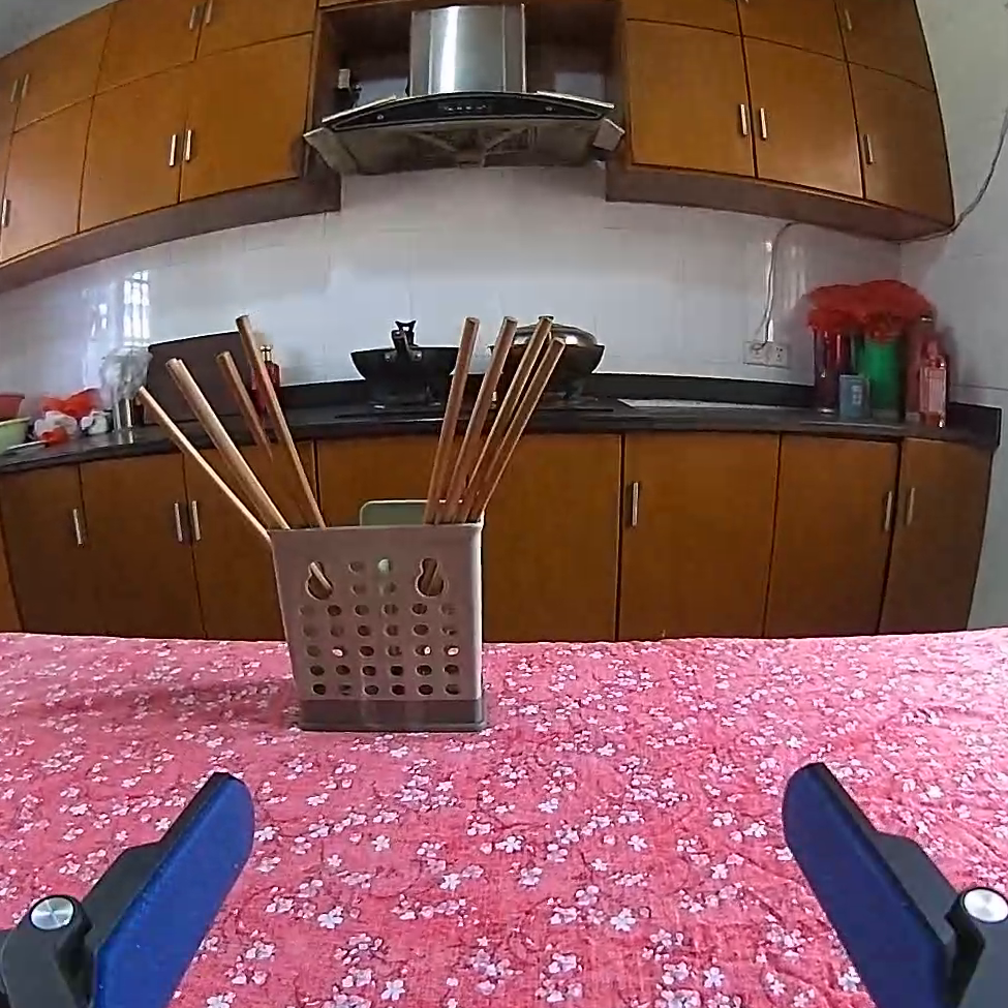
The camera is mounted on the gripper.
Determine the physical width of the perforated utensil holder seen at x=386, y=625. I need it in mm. 130 millimetres.
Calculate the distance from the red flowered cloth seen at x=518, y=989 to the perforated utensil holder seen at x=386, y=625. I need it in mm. 244 millimetres.
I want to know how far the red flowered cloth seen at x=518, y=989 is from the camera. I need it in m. 0.229 metres.
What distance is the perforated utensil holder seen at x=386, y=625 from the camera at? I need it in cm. 40.7 centimetres.
